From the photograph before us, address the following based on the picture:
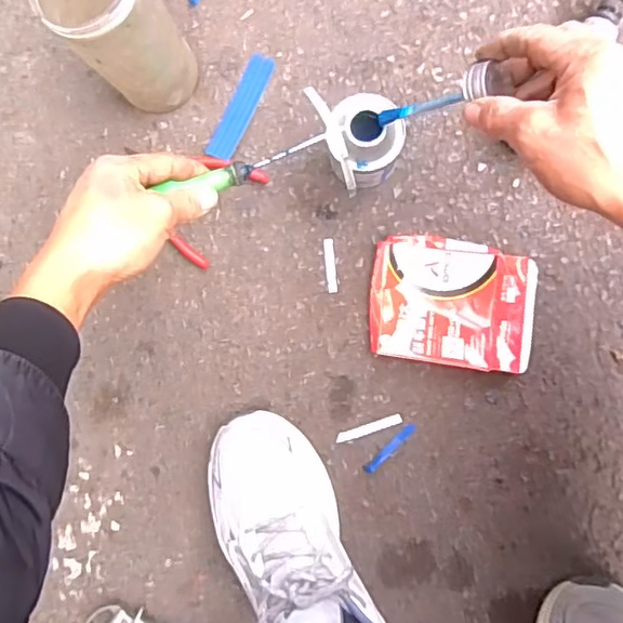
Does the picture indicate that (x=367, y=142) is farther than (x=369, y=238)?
No

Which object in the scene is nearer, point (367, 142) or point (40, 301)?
point (40, 301)

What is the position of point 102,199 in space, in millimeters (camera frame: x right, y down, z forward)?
(-129, -69, 358)

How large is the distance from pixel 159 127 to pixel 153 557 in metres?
0.441

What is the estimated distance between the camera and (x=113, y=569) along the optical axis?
624mm

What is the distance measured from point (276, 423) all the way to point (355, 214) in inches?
8.54

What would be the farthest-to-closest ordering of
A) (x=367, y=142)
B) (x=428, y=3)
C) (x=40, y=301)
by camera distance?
(x=428, y=3)
(x=367, y=142)
(x=40, y=301)

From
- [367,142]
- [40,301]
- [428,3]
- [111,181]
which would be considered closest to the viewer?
[40,301]

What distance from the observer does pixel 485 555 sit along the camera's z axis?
60.1 cm

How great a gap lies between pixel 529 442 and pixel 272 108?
0.411 m

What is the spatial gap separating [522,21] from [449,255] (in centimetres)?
24.5

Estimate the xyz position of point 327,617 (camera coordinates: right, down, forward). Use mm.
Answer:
(10, 230, 485)

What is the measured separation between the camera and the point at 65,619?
626 millimetres

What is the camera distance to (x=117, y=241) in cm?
35.7

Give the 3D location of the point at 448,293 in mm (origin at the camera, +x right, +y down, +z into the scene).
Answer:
(129, -19, 582)

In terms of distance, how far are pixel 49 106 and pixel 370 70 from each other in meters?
0.344

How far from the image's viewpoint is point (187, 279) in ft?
2.007

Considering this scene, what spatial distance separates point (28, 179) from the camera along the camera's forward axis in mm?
618

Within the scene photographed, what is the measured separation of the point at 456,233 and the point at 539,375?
15.4cm

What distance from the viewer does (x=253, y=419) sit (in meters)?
0.572

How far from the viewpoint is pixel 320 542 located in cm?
52.8

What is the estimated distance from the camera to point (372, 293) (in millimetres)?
589
